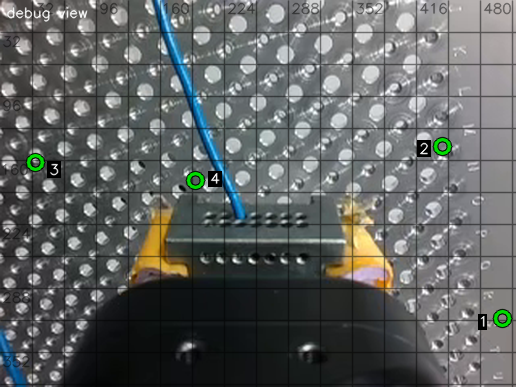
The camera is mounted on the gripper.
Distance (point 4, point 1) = 19.8 cm
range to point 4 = 28.4 cm
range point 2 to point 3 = 23.7 cm
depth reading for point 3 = 29.5 cm
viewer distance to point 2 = 25.5 cm
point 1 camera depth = 28.7 cm
